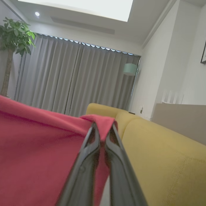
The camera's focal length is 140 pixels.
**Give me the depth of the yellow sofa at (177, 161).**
~51.0 cm

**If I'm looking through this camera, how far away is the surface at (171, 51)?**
~177.1 cm

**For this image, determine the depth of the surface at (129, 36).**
~339.7 cm

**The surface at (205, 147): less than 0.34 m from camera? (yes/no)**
no

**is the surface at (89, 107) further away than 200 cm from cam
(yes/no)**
yes

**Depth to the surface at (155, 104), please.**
~177.9 cm

